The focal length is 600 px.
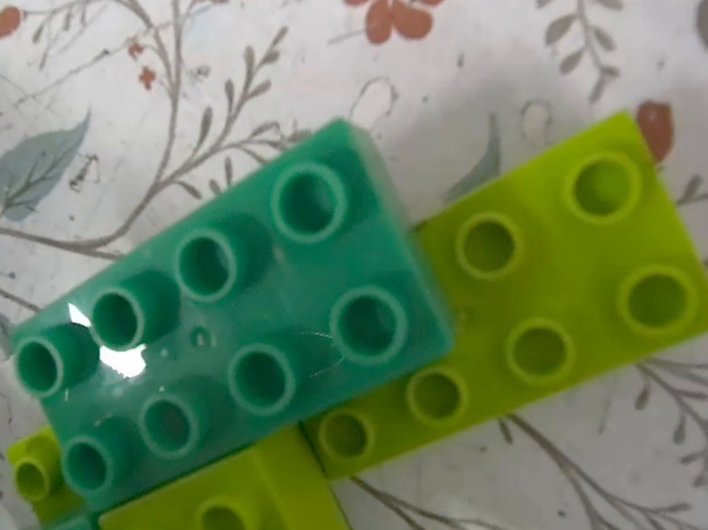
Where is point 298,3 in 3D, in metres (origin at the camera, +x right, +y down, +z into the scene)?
(-0.011, -0.046, 0.116)

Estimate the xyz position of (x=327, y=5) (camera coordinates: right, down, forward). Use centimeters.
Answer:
(-0.6, -4.5, 11.5)

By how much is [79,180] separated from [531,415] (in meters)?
0.104

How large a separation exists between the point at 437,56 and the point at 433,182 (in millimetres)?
21

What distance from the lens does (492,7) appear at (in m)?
0.111

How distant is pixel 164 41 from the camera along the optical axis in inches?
4.76

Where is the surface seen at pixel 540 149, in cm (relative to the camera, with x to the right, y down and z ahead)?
(3.1, -1.8, 11.2)

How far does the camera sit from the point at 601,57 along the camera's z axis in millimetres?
109

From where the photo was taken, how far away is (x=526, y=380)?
8.8 centimetres

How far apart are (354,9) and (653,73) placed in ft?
0.167

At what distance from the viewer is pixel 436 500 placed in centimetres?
12.2

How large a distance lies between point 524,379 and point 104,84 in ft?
0.325

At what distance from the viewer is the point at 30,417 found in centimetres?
13.7

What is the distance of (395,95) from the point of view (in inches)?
4.52

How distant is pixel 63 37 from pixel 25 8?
1.1 centimetres

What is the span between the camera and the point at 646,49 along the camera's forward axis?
10.8 cm

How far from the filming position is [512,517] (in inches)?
4.73

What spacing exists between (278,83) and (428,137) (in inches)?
1.19
